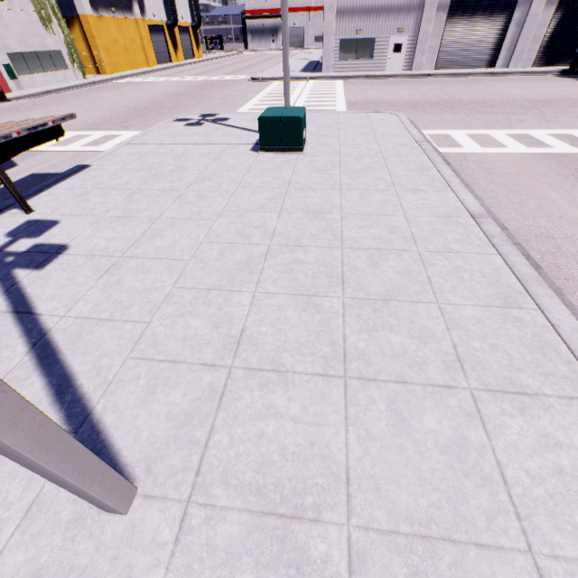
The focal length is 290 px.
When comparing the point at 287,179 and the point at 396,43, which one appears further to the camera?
the point at 396,43

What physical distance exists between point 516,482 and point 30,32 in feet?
129

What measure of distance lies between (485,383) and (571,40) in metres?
36.6

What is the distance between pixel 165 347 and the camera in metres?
3.45

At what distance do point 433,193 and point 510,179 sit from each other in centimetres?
294

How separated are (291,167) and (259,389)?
668 cm

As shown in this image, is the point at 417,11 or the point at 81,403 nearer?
the point at 81,403

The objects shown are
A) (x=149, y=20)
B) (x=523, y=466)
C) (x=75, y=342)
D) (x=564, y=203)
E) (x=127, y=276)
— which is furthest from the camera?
(x=149, y=20)

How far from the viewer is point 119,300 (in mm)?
4129

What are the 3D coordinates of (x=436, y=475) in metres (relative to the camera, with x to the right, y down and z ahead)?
(1.21, 1.53, 2.37)

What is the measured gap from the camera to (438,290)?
4055 mm

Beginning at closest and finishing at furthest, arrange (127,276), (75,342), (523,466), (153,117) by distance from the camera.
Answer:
1. (523,466)
2. (75,342)
3. (127,276)
4. (153,117)

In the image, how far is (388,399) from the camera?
2.88 m

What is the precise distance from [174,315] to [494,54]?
35.2m

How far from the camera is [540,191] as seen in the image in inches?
274

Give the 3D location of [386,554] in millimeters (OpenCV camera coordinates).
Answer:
(680, 1862, 2023)

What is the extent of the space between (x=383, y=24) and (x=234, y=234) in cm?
2982

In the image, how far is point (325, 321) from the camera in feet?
12.1

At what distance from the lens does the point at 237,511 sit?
223cm

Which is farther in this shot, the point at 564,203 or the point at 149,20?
the point at 149,20

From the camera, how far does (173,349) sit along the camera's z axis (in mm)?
3428

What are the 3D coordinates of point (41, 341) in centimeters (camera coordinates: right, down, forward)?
(-308, 66, 360)

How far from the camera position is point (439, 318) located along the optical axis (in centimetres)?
366
